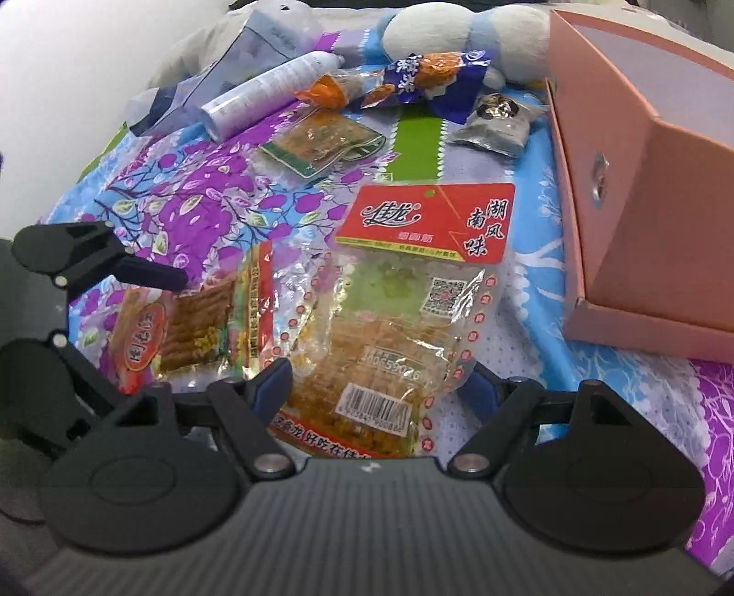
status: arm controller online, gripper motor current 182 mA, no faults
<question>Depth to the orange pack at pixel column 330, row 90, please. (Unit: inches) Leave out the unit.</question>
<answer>12.4</answer>
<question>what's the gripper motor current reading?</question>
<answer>182 mA</answer>
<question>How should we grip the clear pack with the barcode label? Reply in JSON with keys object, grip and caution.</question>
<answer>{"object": "clear pack with barcode label", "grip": "close gently on both sides of the filled lower part", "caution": "thin plastic, avoid crushing the contents or tearing the film"}</answer>
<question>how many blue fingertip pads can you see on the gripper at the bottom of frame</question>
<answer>Two blue pads are visible.</answer>
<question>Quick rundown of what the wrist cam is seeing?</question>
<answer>A black gripper is reaching over a patterned cloth scattered with packaged goods. A clear pack with a red header sits between the fingers, with more packs and a white cylinder further back. A pinkish box stands on the right.</answer>
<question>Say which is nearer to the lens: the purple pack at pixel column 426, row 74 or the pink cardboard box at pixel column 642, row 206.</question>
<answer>pink cardboard box</answer>
